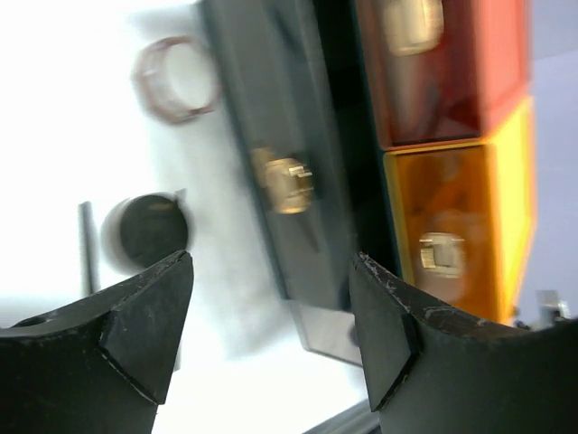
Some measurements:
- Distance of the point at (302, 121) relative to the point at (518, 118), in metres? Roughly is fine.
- about 0.20m
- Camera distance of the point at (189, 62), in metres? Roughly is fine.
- about 0.30m
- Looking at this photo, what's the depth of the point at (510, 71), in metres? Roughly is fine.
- about 0.30m
